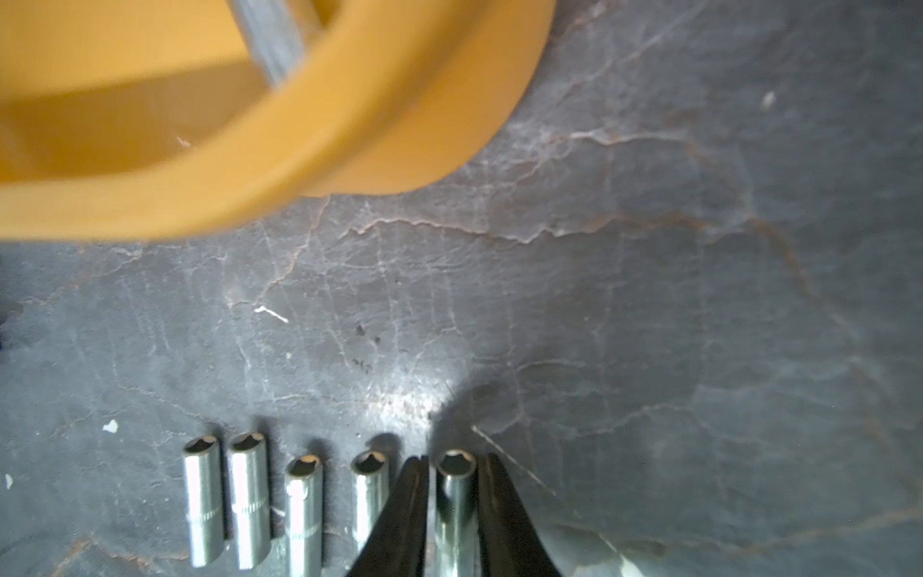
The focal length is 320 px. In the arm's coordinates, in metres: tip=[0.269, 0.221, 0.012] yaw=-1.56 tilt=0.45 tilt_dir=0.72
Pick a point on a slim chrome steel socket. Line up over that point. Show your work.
Slim chrome steel socket: pixel (455, 510)
Where the gripper would land: (454, 471)
Error right in the picture ≈ 0.004 m
Error up in the picture ≈ 0.001 m
Picture right, in the arm's axes = (cos(yaw), sin(yaw)) = (cos(-1.56), sin(-1.56)) = (0.011, -1.000)
Picture up, in the arm's axes = (-sin(yaw), cos(yaw)) = (1.000, 0.011)
Move = error right × picture right + error up × picture up = 0.004 × (0.011, -1.000) + 0.001 × (1.000, 0.011) = (0.001, -0.004) m
Goal = tip + move = (0.269, 0.221) + (0.001, -0.004) = (0.270, 0.217) m
Length of the move = √(0.001² + (-0.004)²) = 0.004 m
Lined up already (within 0.02 m)? 0.004 < 0.02, so yes
